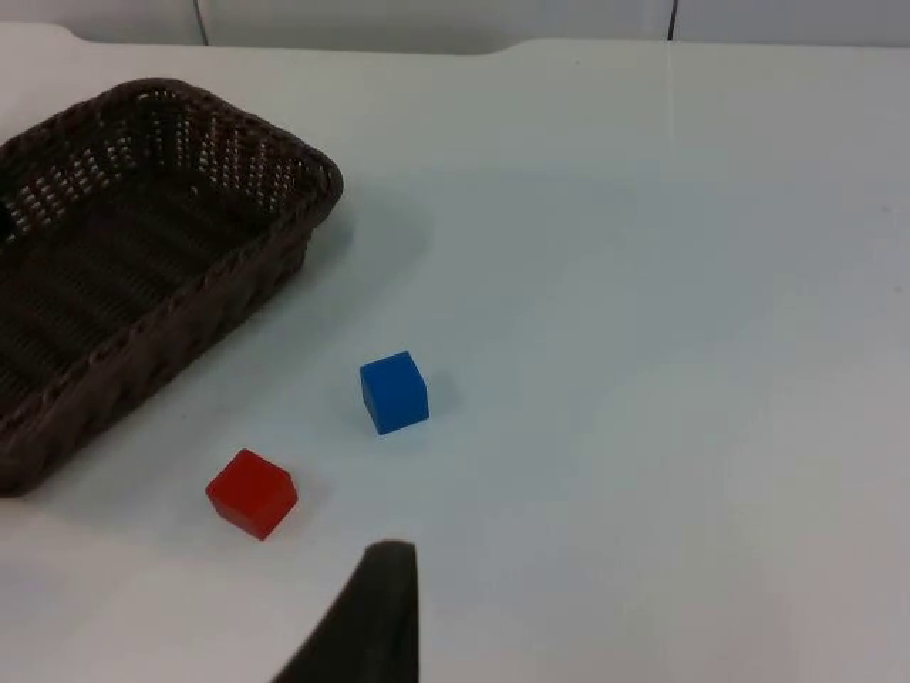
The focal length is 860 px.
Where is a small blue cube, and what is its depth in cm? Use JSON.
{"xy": [393, 384], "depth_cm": 45.8}
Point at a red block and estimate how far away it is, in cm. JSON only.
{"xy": [250, 494], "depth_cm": 42.1}
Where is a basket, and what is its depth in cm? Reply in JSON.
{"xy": [159, 209], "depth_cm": 57.9}
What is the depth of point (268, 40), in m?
0.753
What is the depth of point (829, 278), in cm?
54.1
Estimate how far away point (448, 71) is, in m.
0.701
